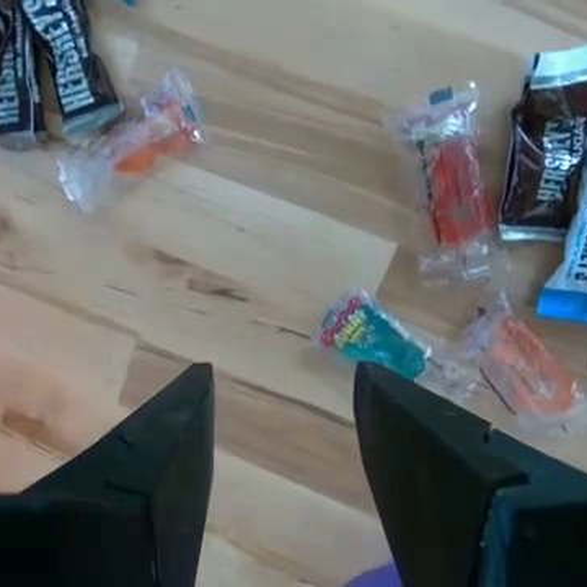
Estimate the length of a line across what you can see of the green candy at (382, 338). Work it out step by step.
Physical size ≈ 5.0 cm
Edge pixels: (328, 311), (427, 360)
Apparent size = √((427 − 328)² + (360 − 311)²) = 110 px
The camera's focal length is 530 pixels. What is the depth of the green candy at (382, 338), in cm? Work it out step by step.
Depth = focal length × physical size ÷ apparent size = 530 × 5.0 ÷ 110 = 24.1 cm
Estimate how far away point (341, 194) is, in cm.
23.9
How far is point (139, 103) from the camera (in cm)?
24.9
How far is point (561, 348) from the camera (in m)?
0.232
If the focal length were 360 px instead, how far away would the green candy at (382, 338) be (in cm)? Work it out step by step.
Depth = focal length × physical size ÷ apparent size = 360 × 5.0 ÷ 110 = 16.4 cm
